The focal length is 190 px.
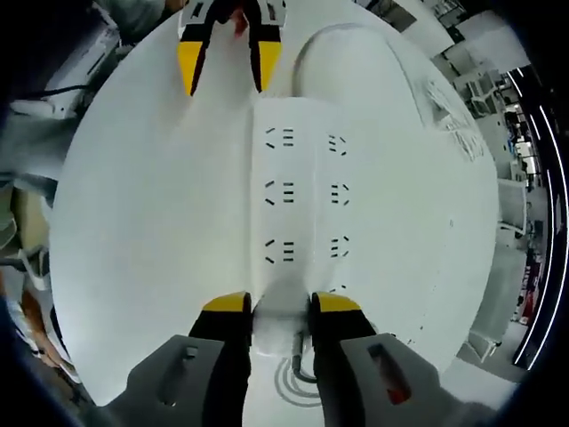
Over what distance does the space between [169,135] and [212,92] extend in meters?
0.063

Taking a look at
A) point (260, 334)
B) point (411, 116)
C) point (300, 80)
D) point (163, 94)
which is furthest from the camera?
point (411, 116)

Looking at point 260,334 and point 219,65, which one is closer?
point 260,334

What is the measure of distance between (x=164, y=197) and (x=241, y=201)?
7.4 centimetres

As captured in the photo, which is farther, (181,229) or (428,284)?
(428,284)

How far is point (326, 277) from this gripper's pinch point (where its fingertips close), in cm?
3.2

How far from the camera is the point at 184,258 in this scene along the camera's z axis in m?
0.154

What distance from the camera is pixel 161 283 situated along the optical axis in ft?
0.481

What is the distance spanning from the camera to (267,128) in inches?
5.68

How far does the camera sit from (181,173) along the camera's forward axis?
152mm

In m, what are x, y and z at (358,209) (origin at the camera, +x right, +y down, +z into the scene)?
(0.080, -0.003, 0.189)

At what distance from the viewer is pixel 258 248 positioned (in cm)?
14.6

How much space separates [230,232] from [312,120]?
122 millimetres

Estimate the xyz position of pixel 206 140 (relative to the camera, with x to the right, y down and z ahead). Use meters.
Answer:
(-0.072, -0.068, 0.157)

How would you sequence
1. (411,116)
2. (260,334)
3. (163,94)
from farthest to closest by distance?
(411,116) > (163,94) > (260,334)

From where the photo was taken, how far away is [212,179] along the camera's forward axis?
160 millimetres

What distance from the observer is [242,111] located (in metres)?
0.165

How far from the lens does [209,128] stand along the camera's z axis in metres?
0.157

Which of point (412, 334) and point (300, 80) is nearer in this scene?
point (300, 80)

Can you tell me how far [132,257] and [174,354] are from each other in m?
0.144

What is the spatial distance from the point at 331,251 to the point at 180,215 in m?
0.136

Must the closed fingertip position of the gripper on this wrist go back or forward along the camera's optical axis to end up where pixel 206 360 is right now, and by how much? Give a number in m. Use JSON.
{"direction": "back", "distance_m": 0.082}

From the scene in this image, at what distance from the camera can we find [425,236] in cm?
22.3

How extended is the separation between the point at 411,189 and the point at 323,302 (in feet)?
0.697

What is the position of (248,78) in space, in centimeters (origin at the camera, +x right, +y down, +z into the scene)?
(-3.8, -14.6, 16.6)

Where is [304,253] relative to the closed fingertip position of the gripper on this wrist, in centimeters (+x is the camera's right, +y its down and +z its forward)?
(0.5, -2.3, 1.5)

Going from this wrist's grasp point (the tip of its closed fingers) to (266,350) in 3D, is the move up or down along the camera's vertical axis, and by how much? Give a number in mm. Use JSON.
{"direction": "down", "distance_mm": 32}
